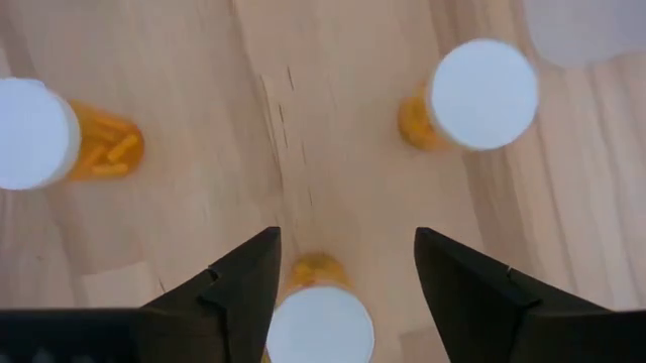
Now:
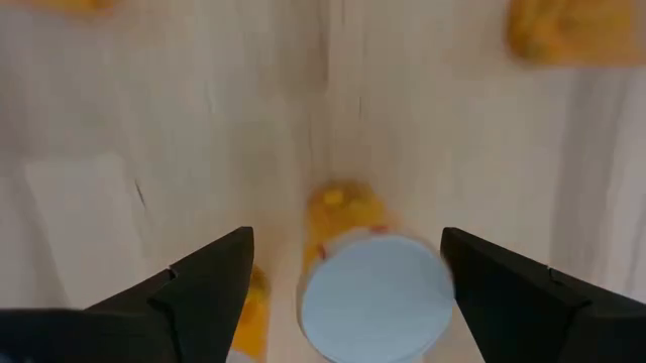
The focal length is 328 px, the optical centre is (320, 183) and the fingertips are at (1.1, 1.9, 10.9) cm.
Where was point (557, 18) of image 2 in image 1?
[424, 121]
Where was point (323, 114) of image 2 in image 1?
[284, 209]
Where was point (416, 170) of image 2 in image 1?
[363, 240]
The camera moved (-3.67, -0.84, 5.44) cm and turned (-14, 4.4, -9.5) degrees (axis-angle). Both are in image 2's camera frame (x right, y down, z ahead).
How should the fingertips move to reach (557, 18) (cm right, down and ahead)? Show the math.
Same point in image 1: (424, 121)
Lens distortion: small
With the camera's turn undone = (424, 121) rotated by (14, -4.4, 9.5) degrees = (419, 53)
Disparity in x = 419 − 557 = -138 px
Pixels from centre = 419 − 320 = 99 px
Depth = (focal length × move right − pixels from centre × move ahead) ÷ disparity = (328 × (-3.67) − 99 × 5.44) ÷ (-138) = (-1203.76 − 538.56) ÷ (-138) = -1742.32 ÷ (-138) = 12.6 cm
Right of the camera = (x − centre x) × depth ÷ focal length = (557 − 320) × 12.6 ÷ 328 = 9.1 cm
Down from the camera = (y − centre y) × depth ÷ focal length = (18 − 183) × 12.6 ÷ 328 = -6.3 cm
Offset = (right, down, depth) − fingertips = (9.1, -6.3, 12.6) − (1.1, 1.9, 10.9) = (8.0, -8.2, 1.7) cm
Between the fingers? no
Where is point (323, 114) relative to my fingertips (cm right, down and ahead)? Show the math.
Same point in image 1: (284, 209)
Lens distortion: small
With the camera's turn undone = (284, 209) rotated by (14, -4.4, 9.5) degrees = (260, 120)
Disparity in x = 260 − 323 = -63 px
Pixels from centre = 260 − 320 = -60 px
Depth = (focal length × move right − pixels from centre × move ahead) ÷ disparity = (328 × (-3.67) − (-60) × 5.44) ÷ (-63) = (-1203.76 − (-326.4)) ÷ (-63) = -877.36 ÷ (-63) = 13.9 cm
Right of the camera = (x − centre x) × depth ÷ focal length = (323 − 320) × 13.9 ÷ 328 = 0.1 cm
Down from the camera = (y − centre y) × depth ÷ focal length = (114 − 183) × 13.9 ÷ 328 = -2.9 cm
Offset = (right, down, depth) − fingertips = (0.1, -2.9, 13.9) − (1.1, 1.9, 10.9) = (-1.0, -4.8, 3.0) cm
Between the fingers? no
